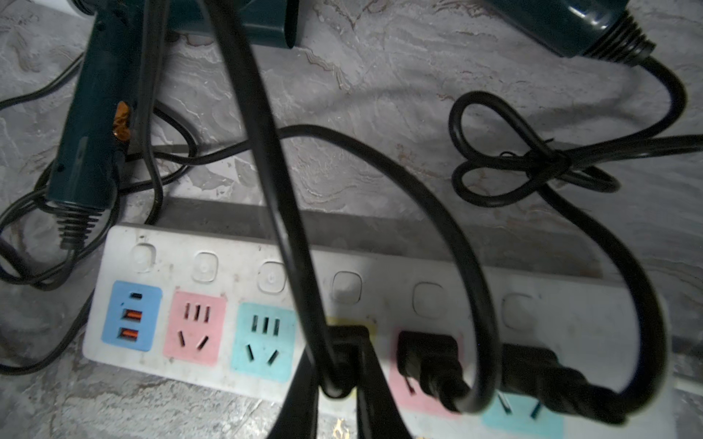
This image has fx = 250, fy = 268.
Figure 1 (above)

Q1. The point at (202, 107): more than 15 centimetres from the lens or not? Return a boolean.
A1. true

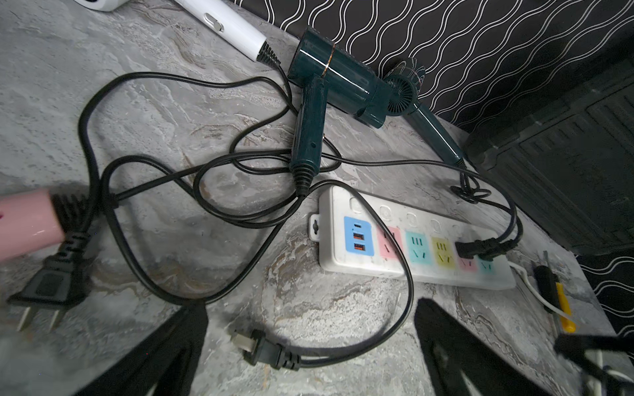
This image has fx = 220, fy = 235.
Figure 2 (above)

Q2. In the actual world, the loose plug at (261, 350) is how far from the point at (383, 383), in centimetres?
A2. A string stretched from the loose plug at (261, 350) to the point at (383, 383) would measure 12.9 centimetres.

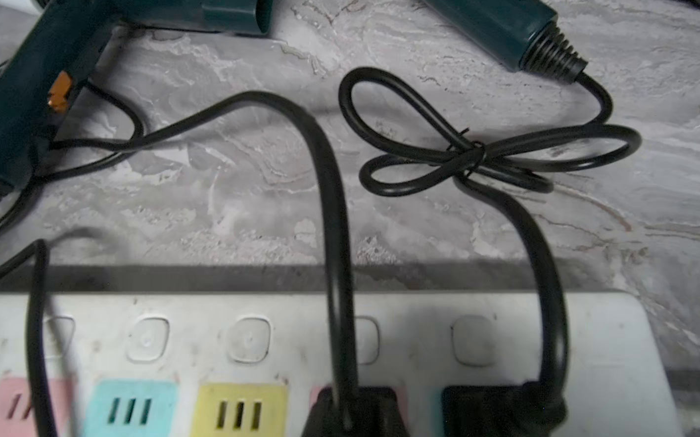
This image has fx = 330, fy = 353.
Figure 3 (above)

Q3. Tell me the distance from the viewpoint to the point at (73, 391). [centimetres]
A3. The camera is separated from the point at (73, 391) by 12.2 centimetres.

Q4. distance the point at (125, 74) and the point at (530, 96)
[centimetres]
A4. From the point at (125, 74) to the point at (530, 96) it is 26.3 centimetres.

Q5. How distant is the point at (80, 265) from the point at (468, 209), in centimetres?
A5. Between the point at (468, 209) and the point at (80, 265), the distance is 20.3 centimetres.

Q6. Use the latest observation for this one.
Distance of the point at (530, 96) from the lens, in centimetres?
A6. Measured from the camera, the point at (530, 96) is 19.3 centimetres away.

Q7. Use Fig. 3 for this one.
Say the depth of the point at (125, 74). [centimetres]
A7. The point at (125, 74) has a depth from the camera of 23.6 centimetres.

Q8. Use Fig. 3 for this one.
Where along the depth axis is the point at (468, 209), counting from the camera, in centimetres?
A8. The distance from the camera to the point at (468, 209) is 16.7 centimetres.

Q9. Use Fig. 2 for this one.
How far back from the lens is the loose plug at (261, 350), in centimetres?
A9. The camera sees the loose plug at (261, 350) at a depth of 14.9 centimetres.

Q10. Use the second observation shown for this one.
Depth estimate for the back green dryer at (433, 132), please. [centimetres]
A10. The camera sees the back green dryer at (433, 132) at a depth of 39.6 centimetres.

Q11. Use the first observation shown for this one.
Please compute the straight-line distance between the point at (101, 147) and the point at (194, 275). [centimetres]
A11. Going straight from the point at (101, 147) to the point at (194, 275) covers 10.6 centimetres.

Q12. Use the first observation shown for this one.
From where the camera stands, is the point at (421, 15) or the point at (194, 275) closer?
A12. Of the point at (421, 15) and the point at (194, 275), the one in front from the camera's view is the point at (194, 275).

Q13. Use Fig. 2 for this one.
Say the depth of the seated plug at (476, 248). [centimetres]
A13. In camera coordinates, the seated plug at (476, 248) has a depth of 28.0 centimetres.

